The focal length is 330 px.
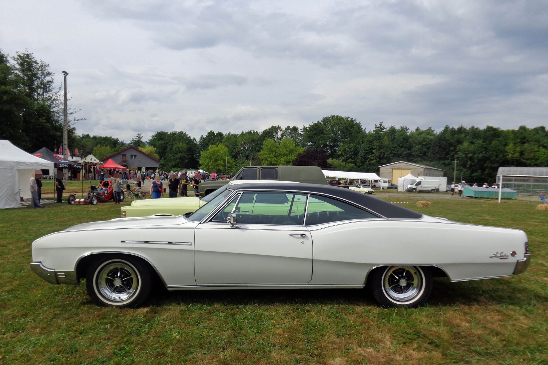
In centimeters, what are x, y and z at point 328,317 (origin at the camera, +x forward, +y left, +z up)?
(355, -58, -146)

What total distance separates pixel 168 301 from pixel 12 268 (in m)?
3.18

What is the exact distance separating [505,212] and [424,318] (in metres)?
16.2

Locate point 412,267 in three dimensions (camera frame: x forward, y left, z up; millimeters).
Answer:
(3678, -1542, -954)

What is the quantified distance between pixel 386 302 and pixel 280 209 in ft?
5.23

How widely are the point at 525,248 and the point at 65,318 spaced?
16.5 feet

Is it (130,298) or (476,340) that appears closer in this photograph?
(476,340)

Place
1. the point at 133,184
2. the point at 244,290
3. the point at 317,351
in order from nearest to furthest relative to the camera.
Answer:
the point at 317,351 → the point at 244,290 → the point at 133,184

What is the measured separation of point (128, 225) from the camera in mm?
3760

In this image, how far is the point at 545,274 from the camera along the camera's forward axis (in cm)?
520

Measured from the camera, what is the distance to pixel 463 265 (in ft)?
11.8

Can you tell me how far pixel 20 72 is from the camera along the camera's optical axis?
39156mm

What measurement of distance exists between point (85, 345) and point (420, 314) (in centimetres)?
336

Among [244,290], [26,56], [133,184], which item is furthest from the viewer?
[26,56]

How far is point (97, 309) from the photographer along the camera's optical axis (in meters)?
3.68

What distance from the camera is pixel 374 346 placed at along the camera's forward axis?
3.00 meters

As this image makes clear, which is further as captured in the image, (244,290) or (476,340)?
(244,290)

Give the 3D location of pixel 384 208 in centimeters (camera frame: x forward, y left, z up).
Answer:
(382, -127, -30)

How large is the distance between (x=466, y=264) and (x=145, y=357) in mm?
3328

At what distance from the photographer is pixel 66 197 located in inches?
806

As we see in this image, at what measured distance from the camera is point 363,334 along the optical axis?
10.5 feet

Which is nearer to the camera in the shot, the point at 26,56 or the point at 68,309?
the point at 68,309

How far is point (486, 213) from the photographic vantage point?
50.7 feet
